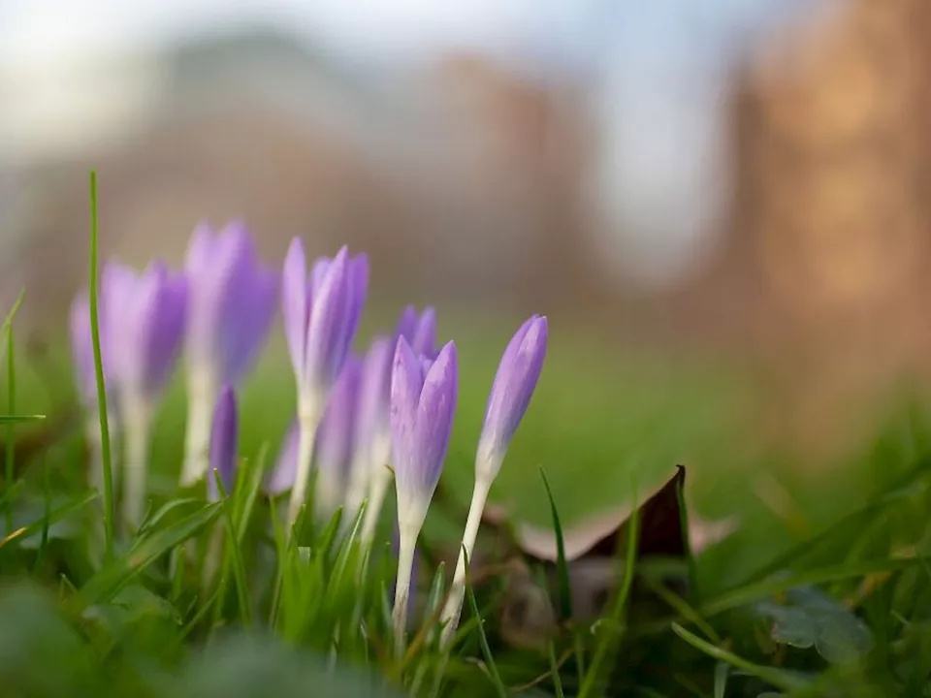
Quick one: depth of the purple crocus flower at (497,442) (cm)? Just the number.
36.8
What depth would a depth sensor at the camera report for the crocus bud at (419,451) (cm)? Just the number.
36.7
distance camera the spot at pixel (356,395)
I need it in cm. Just the number.
44.3
What is the range offset of the spot at pixel (189,304) behind the white flower stem at (464,561) (cm)? Just the number.
9.5
What depth would a depth sensor at the camera report for the slender green stalk at (98,357) (cm)? Just the number.
37.0
